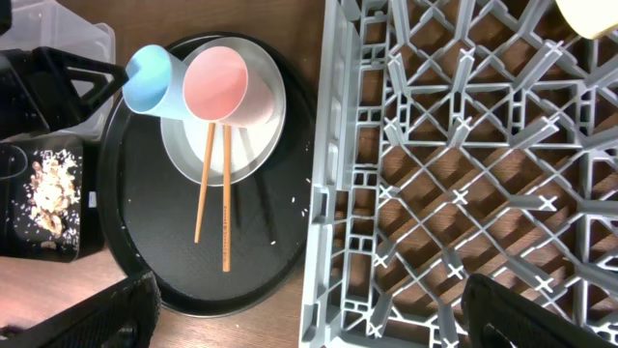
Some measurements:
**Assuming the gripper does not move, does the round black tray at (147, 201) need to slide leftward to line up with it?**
No.

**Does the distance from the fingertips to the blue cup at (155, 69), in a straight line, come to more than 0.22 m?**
Yes.

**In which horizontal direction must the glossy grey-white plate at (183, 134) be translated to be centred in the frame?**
right

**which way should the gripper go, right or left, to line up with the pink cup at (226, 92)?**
left

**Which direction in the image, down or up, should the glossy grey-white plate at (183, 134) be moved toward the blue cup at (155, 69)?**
up

